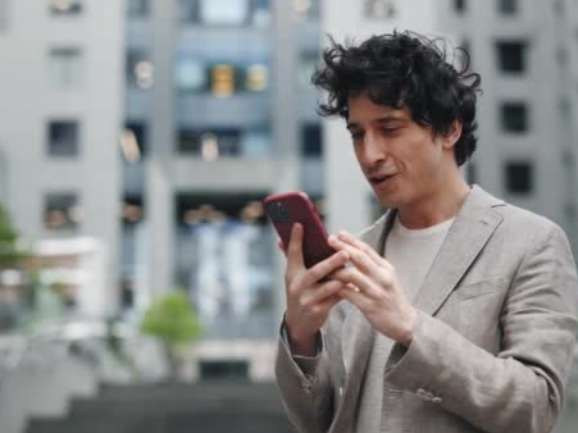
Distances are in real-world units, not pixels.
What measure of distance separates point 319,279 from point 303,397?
1.22ft

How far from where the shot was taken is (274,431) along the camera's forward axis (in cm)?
994

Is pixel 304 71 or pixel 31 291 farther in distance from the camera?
pixel 304 71

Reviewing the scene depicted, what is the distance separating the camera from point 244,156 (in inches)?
1028

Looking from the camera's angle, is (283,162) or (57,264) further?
(283,162)

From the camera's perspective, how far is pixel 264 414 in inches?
418

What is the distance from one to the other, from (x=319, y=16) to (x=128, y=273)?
9.06 meters

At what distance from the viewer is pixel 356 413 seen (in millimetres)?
1867

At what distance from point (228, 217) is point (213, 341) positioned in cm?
445

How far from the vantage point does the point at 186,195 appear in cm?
2658

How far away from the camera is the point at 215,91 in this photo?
2661 centimetres

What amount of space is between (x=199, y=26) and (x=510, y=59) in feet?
30.5

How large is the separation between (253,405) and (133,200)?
568 inches

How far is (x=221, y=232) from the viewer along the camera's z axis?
86.9 feet

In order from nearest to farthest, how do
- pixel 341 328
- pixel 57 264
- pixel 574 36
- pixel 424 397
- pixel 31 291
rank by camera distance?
pixel 424 397 < pixel 341 328 < pixel 31 291 < pixel 57 264 < pixel 574 36

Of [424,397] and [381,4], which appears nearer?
[424,397]

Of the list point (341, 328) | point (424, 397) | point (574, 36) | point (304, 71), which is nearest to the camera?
point (424, 397)

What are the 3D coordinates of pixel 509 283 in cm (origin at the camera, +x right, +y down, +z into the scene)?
(43, 13, 172)

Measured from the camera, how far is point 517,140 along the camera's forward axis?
88.3 ft

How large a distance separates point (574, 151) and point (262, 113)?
9.08 meters

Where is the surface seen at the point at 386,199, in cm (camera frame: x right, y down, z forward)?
(20, -4, 182)

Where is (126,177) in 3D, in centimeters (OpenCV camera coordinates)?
(-458, -110, 2470)

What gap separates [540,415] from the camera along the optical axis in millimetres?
1625
